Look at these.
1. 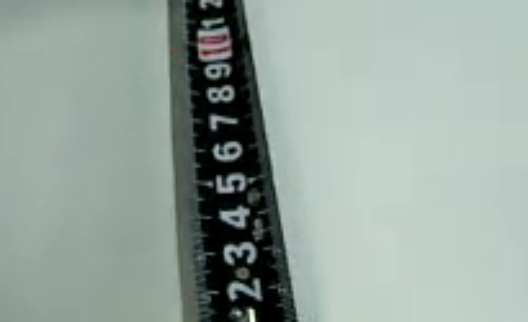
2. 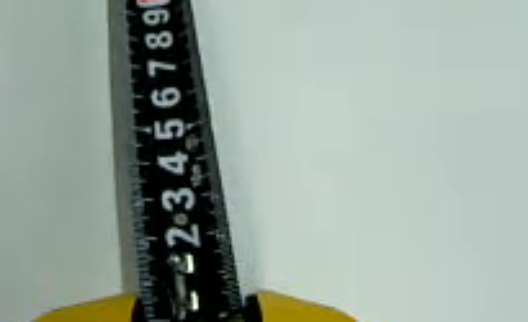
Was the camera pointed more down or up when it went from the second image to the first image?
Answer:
up
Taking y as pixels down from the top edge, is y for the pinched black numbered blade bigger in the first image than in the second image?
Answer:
yes
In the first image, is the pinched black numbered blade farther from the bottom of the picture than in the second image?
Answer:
no
